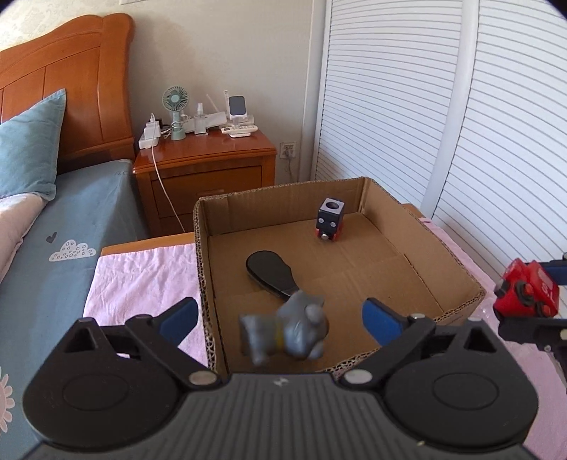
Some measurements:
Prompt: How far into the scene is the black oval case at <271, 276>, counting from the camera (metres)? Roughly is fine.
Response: ~0.28 m

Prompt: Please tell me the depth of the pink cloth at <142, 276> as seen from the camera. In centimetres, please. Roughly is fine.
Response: ~30 cm

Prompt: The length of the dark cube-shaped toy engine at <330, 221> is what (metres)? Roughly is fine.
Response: ~0.06 m

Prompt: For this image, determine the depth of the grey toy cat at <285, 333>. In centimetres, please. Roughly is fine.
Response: ~20 cm

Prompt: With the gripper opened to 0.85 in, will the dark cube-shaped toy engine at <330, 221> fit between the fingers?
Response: no

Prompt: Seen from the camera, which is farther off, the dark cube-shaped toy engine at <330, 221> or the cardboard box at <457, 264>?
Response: the dark cube-shaped toy engine

